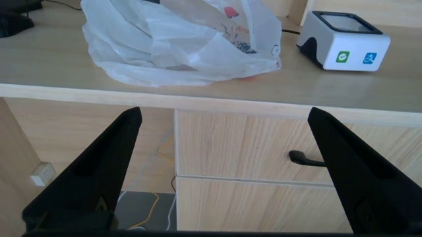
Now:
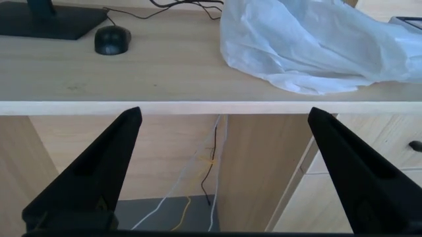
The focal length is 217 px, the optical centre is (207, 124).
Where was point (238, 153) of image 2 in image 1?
hidden
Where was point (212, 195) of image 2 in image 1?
hidden
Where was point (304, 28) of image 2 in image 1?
[119, 13]
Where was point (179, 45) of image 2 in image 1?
[74, 35]
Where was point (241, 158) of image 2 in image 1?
hidden
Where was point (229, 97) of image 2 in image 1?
[46, 81]
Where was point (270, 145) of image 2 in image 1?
hidden
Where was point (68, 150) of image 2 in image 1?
[42, 134]
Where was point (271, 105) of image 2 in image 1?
[84, 92]
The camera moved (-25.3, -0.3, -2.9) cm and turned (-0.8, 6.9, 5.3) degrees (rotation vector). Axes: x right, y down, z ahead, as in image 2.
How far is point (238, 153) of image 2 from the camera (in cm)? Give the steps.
In image 1: hidden, so can't triangulate
Estimated depth: about 71.9 cm
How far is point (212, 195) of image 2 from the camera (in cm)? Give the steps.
In image 1: hidden, so can't triangulate
Estimated depth: about 115.6 cm
